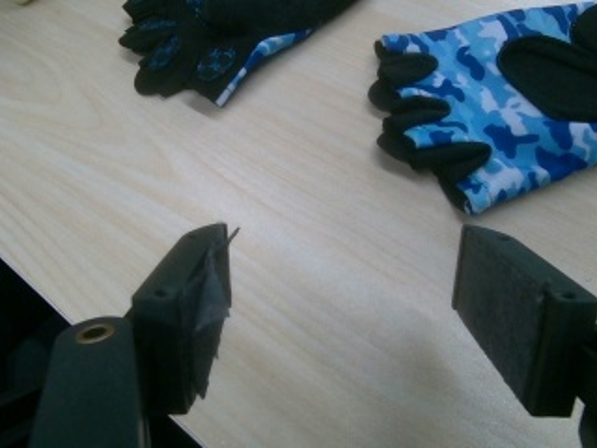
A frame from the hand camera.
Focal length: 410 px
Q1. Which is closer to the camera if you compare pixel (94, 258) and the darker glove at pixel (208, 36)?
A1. The closer one is pixel (94, 258).

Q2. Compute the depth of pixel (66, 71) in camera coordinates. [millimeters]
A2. Around 197 mm.

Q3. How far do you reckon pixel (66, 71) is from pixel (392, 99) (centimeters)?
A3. The distance is about 15.6 cm.

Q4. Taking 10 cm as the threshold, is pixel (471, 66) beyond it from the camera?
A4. yes

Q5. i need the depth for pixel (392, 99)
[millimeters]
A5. Approximately 160 mm.

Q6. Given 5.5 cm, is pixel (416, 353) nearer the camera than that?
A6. no

